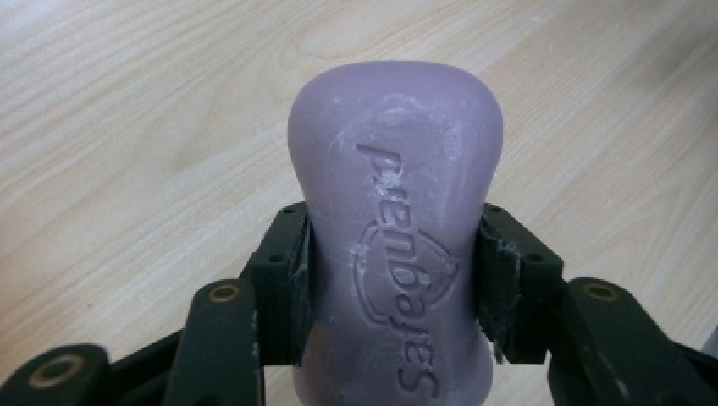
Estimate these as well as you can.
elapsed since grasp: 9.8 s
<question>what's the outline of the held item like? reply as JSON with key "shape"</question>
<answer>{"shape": "hourglass"}</answer>
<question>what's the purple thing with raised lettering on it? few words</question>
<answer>a bar of soap</answer>
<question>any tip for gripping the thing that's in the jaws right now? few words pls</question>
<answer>grip firmly at the narrow waist</answer>
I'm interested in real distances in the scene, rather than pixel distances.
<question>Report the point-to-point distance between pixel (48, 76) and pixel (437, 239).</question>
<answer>0.202 m.</answer>
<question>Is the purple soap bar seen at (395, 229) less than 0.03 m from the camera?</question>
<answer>No.</answer>
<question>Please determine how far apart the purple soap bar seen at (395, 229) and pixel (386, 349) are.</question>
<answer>0.024 m.</answer>
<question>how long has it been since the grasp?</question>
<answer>It's been 9.8 s since the grasp.</answer>
